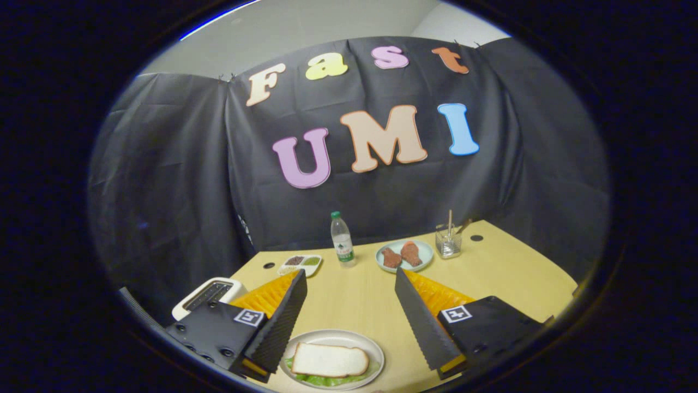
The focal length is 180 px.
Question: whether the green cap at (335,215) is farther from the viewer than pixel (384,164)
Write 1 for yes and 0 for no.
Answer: 0

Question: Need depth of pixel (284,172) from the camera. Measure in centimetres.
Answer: 89.3 centimetres

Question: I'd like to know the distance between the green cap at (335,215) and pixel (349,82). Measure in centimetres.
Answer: 80.3 centimetres

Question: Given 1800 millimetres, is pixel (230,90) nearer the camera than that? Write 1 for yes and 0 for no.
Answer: 1

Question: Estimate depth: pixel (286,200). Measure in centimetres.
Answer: 92.5 centimetres

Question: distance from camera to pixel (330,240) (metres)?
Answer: 0.953 metres

